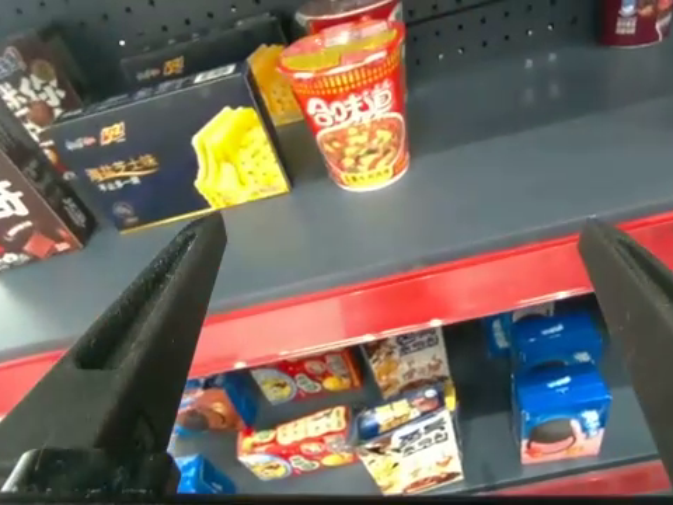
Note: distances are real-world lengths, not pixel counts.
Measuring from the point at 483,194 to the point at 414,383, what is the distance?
14.72 inches

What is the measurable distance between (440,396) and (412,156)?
0.834 ft

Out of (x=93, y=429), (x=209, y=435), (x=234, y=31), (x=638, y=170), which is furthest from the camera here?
(x=209, y=435)

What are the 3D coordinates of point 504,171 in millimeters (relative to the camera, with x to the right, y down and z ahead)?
(124, -59, 329)

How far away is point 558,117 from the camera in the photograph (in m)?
0.364

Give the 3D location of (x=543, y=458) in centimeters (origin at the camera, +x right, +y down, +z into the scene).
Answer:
(24.4, 24.2, 51.8)

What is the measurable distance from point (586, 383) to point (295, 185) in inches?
14.30

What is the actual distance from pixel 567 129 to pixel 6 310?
0.446 meters

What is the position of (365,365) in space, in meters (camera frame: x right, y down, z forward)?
(0.045, 0.167, 0.676)

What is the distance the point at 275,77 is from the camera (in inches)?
17.07

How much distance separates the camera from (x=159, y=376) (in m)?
0.087

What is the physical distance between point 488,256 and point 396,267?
5.8cm

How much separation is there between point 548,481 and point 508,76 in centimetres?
45.3

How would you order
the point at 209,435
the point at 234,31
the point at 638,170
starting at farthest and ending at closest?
1. the point at 209,435
2. the point at 234,31
3. the point at 638,170

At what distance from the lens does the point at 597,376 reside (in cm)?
46.2

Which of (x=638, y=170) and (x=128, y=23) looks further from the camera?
(x=128, y=23)

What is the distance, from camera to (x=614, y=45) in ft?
1.403

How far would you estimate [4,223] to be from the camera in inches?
14.36

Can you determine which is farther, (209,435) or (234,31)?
(209,435)

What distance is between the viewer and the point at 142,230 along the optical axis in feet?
1.257

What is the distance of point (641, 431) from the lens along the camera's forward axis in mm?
518

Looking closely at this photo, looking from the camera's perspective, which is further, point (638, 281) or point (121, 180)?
point (121, 180)

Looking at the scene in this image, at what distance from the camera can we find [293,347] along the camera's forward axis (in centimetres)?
30.1
